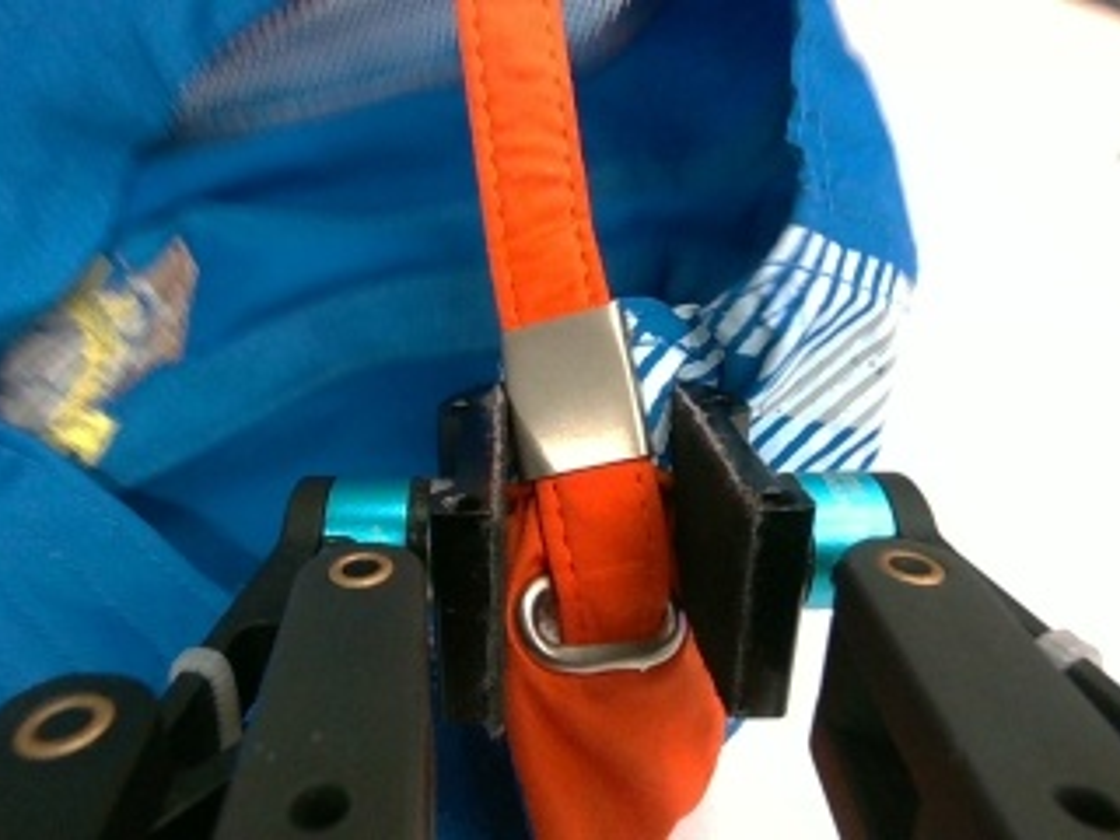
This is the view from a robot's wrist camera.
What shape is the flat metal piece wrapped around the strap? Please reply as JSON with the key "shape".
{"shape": "rectangular"}
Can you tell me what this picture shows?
A black gripper with two padded jaws is positioned around an orange strap with metal fittings, with blue fabric behind it and a white surface to the right.
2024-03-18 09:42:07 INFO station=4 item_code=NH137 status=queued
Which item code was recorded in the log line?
The item code recorded was NH137.
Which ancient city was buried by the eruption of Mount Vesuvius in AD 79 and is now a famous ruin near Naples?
Pompeii
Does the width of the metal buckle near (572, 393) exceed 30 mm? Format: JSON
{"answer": false}
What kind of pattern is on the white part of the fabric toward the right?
It has a pattern of stripes, mostly blue on white.
